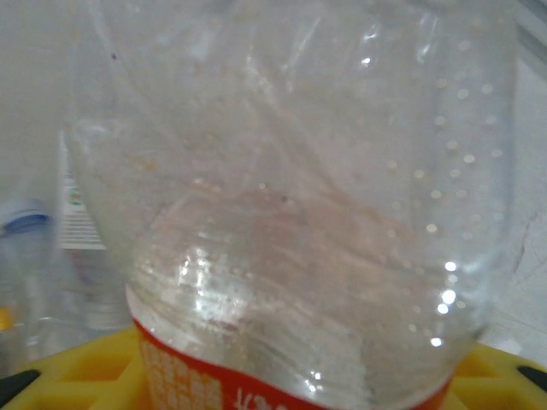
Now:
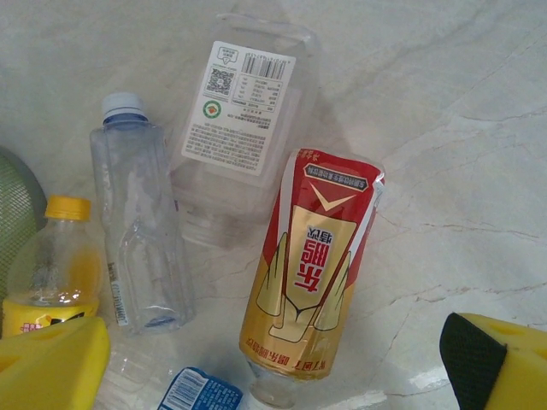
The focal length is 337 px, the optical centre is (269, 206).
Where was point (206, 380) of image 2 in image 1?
out of view
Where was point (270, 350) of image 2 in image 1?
out of view
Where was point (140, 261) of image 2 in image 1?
hidden
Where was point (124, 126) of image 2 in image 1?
[14, 234]
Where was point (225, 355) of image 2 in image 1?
out of view
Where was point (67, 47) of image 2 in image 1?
out of view
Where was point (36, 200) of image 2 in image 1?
out of view
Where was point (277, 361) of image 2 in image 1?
out of view
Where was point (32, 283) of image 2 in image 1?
out of view
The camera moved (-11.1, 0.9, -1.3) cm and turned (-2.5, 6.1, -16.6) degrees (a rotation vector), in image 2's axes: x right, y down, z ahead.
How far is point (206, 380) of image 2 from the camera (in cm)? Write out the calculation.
Match in image 1: out of view, so can't triangulate
Estimated depth: about 23.3 cm
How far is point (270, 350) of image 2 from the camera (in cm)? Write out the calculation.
Match in image 1: out of view, so can't triangulate
Estimated depth: about 19.8 cm
